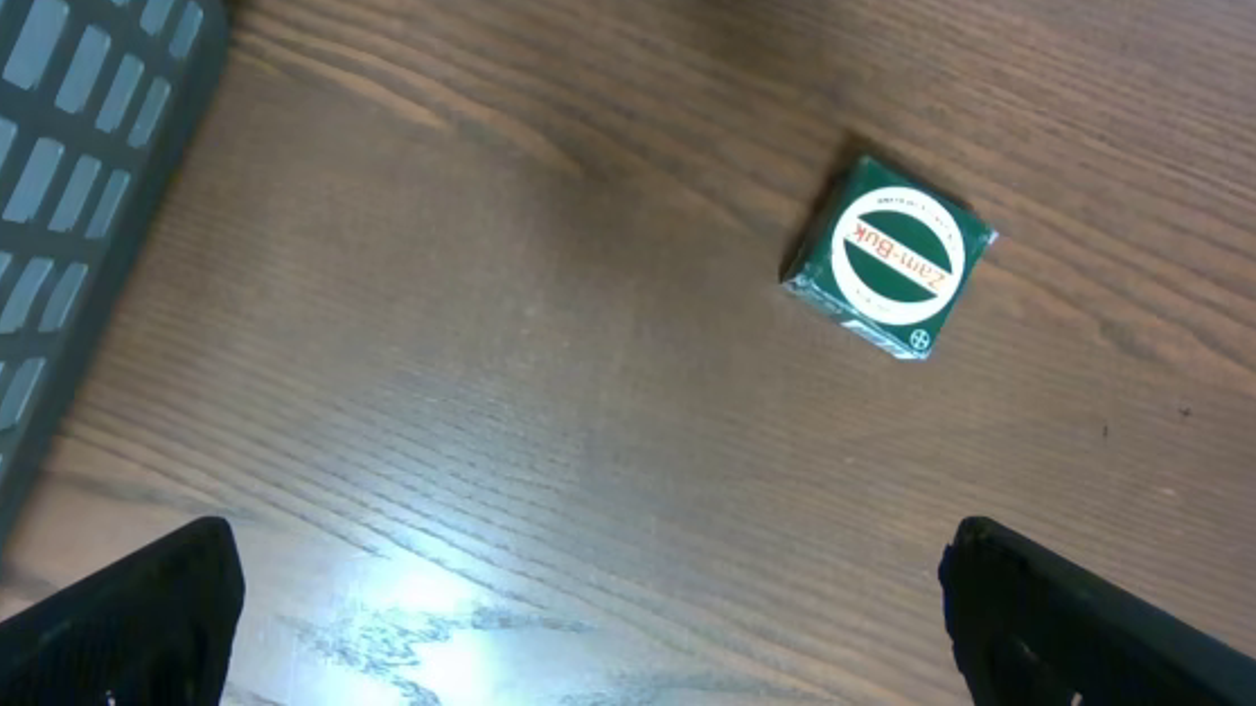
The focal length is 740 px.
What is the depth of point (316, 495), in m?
0.304
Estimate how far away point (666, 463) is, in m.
0.312
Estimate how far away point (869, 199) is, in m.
0.297
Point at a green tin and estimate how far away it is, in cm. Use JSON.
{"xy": [891, 251], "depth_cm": 29.6}
